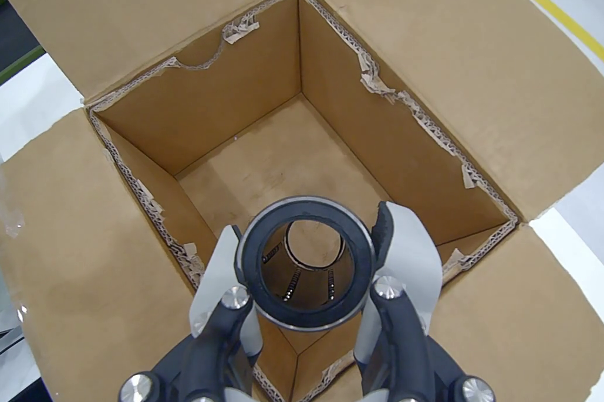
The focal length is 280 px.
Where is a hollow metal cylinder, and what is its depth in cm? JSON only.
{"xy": [306, 310], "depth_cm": 9.5}
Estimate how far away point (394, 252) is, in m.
0.09
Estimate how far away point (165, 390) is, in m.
0.07
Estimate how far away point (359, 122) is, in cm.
32.4
